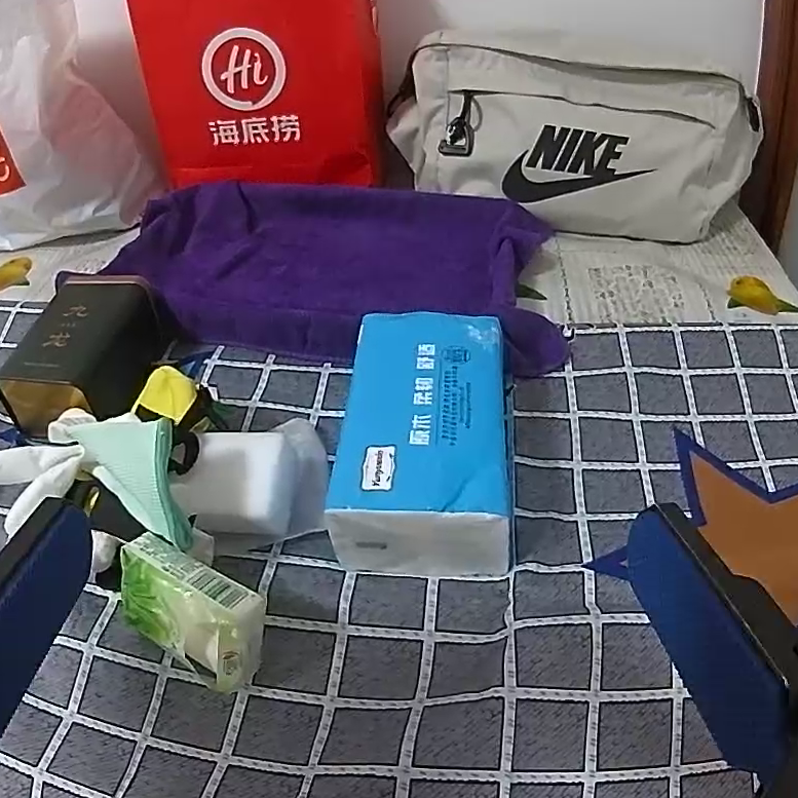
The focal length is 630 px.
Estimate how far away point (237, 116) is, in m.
0.599
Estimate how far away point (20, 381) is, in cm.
37.1
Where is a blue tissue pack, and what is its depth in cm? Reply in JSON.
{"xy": [418, 497], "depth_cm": 28.5}
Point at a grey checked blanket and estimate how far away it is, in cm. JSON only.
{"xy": [447, 766], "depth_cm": 21.7}
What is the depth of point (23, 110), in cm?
52.0
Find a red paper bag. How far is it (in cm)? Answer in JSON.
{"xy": [258, 48], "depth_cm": 55.3}
